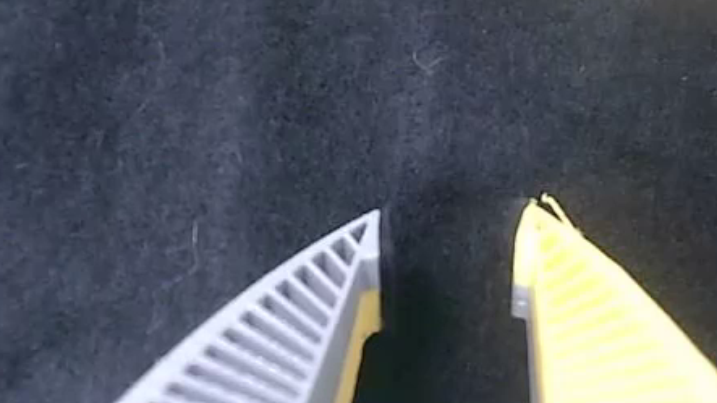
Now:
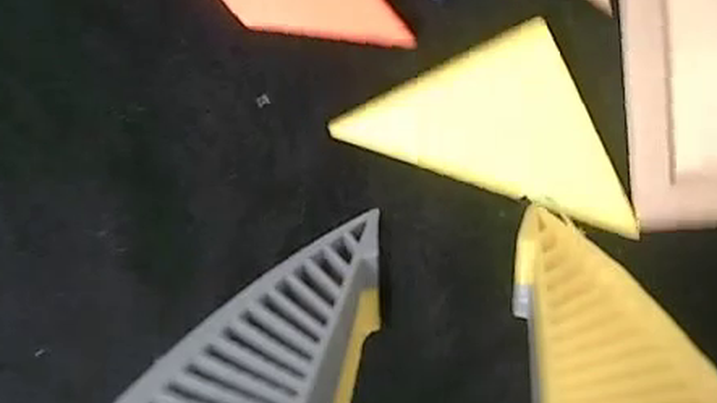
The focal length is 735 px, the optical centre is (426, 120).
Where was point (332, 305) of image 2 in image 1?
on the gripper
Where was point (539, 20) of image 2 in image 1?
out of view
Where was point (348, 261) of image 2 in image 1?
on the gripper
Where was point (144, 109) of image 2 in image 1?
out of view
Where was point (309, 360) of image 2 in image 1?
on the gripper
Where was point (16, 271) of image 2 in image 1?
out of view
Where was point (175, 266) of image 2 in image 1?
out of view
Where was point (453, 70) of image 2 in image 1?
out of view
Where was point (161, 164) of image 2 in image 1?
out of view
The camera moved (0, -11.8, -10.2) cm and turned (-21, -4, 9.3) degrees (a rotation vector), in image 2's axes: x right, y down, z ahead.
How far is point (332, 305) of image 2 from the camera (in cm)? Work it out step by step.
Match in image 1: it moves with the camera, so can't triangulate
Depth by eye ≈ 10.9 cm
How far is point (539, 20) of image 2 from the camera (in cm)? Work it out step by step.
Match in image 1: out of view, so can't triangulate
Depth by eye ≈ 20.7 cm
